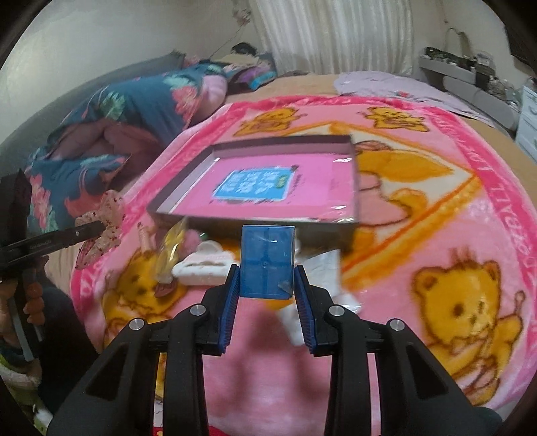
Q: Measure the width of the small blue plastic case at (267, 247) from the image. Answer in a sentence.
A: For the small blue plastic case at (267, 247), the width is 1in.
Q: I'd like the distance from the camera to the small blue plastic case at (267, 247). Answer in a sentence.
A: The camera's distance to the small blue plastic case at (267, 247) comes out to 4in.
